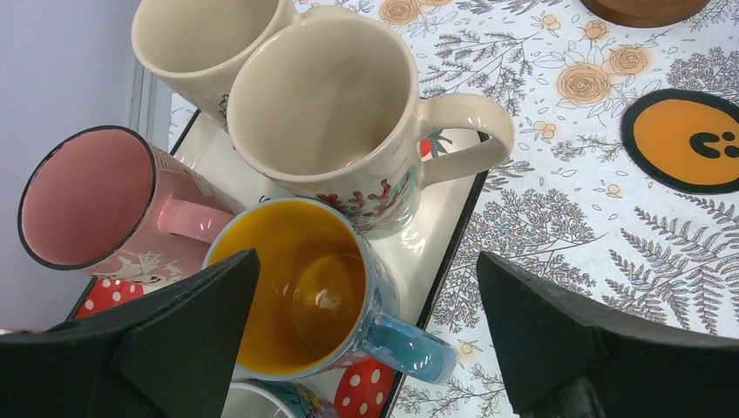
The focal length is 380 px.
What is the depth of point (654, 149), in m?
0.27
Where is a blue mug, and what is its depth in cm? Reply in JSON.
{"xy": [324, 322], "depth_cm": 26.9}
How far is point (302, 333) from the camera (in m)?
0.27
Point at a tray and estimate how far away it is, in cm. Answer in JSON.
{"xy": [416, 252], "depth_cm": 27.9}
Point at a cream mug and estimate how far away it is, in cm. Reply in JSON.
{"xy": [332, 119], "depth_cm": 25.1}
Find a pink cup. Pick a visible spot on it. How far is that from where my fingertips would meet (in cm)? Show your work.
Where the fingertips would meet: at (365, 260), depth ≈ 14.9 cm
Pink cup: at (124, 217), depth ≈ 25.2 cm
Ahead = object depth - fingertip depth = 25.2 - 14.9 = 10.3 cm
Right of the fingertips ≈ -16.5 cm
Down from the fingertips ≈ -1.6 cm
Total distance = √(ahead² + right² + down²) = √(10.3² + (-16.5)² + (-1.6)²) = 19.5 cm
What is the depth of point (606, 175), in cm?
27.5
